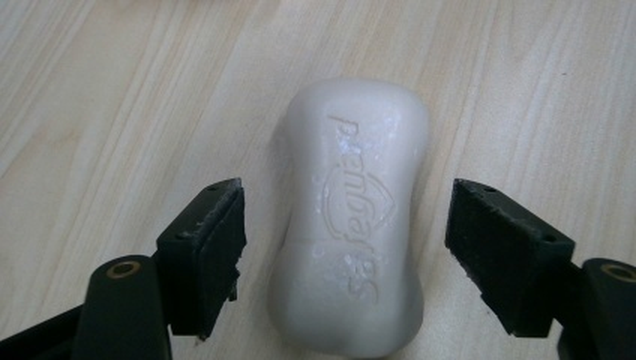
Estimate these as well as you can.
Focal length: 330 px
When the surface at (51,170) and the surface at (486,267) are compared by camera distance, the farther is the surface at (51,170).
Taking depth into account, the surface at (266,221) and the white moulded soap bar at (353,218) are 0.047m apart.
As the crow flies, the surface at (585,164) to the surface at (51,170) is 0.225m.
